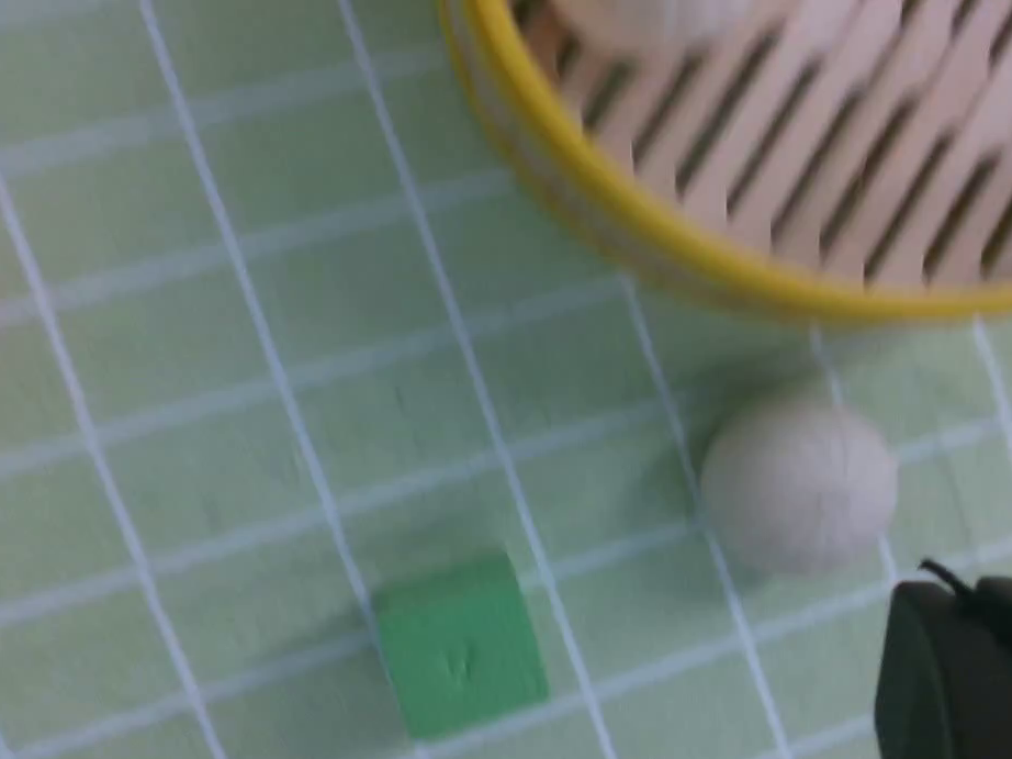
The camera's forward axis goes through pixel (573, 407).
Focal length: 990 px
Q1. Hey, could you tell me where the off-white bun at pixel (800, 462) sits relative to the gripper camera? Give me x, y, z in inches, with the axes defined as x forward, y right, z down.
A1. (10.2, 2.3, 0.6)

